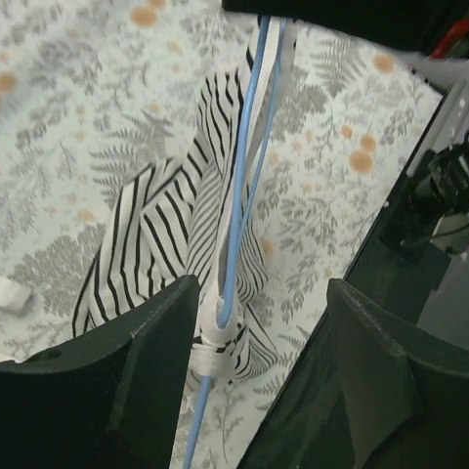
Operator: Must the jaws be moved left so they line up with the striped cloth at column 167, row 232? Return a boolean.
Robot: True
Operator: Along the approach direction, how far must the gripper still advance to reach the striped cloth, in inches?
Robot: 9.0 inches.
